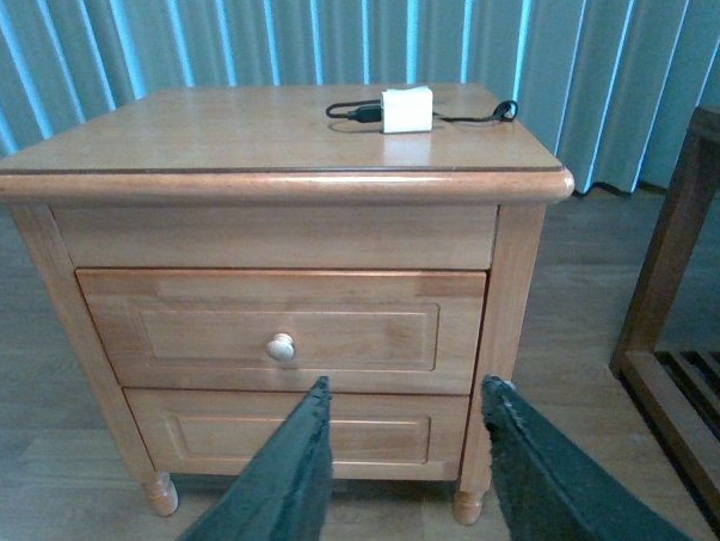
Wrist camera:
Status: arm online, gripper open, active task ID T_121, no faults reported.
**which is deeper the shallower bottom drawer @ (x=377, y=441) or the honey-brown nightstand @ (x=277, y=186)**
The shallower bottom drawer is the more distant one.

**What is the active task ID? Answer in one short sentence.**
The active task ID is T_121.

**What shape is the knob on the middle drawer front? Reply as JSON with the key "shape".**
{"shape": "round"}

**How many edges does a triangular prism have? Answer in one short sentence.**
A triangular prism has nine edges.

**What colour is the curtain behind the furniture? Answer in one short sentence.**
The curtain is blue-green.

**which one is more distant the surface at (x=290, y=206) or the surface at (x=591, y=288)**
The surface at (x=591, y=288) is the farther one.

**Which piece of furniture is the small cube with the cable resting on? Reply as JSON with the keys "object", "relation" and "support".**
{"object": "small cube", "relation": "on", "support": "wooden nightstand"}

